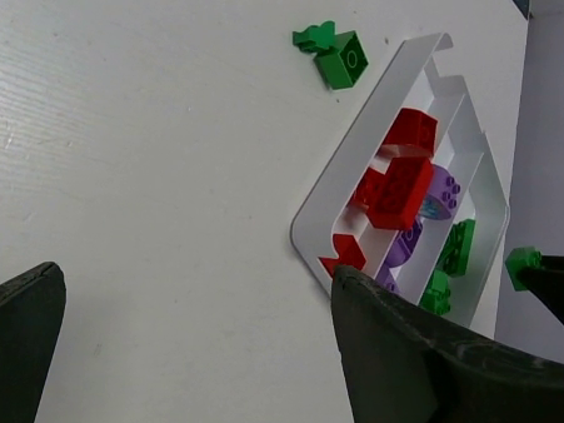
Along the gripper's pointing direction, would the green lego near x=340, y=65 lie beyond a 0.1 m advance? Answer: yes
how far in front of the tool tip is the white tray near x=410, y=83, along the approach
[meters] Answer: 0.278
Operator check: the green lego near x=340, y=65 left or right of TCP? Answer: right
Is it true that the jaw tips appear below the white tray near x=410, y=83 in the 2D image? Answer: yes
